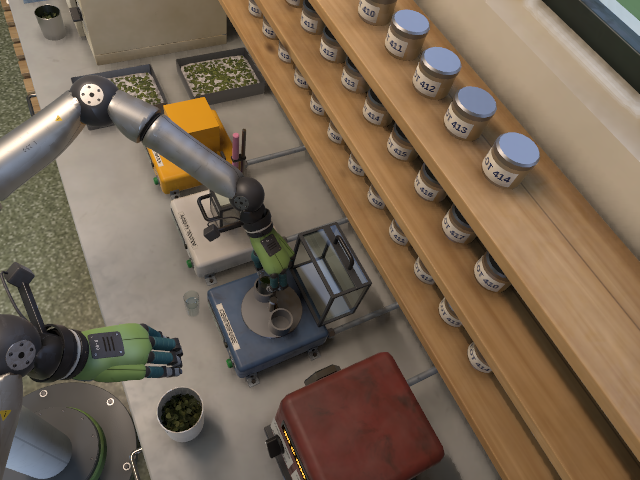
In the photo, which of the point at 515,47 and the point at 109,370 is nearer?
the point at 109,370

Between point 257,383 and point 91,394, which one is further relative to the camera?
point 91,394

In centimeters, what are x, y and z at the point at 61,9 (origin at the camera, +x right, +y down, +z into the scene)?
(-89.5, -79.8, 170.8)

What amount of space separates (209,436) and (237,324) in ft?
0.81

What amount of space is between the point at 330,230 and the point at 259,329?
28.1 centimetres

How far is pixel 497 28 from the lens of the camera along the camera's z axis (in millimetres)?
759

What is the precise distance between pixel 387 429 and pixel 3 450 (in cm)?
59.1

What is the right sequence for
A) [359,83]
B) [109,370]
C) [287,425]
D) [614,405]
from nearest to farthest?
[614,405] < [109,370] < [287,425] < [359,83]

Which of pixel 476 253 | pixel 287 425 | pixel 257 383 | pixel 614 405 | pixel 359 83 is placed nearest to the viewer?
pixel 614 405

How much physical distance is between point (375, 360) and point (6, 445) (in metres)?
0.61

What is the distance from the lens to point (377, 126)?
0.92 m

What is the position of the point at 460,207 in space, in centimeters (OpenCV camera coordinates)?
(19.2, -4.4, 67.5)

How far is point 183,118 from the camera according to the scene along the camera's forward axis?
1.31 metres

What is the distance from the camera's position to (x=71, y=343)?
22.06 inches

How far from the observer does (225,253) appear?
1.23 meters

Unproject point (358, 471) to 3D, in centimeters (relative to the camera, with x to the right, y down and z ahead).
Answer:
(6.5, 39.0, 83.0)

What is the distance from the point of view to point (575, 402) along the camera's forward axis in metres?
0.70

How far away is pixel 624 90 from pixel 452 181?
0.28m

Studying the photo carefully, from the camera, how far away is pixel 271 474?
105.2cm

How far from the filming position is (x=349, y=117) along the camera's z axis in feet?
3.04

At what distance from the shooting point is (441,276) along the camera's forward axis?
2.539ft

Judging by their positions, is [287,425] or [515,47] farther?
[287,425]

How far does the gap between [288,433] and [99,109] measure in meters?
0.68
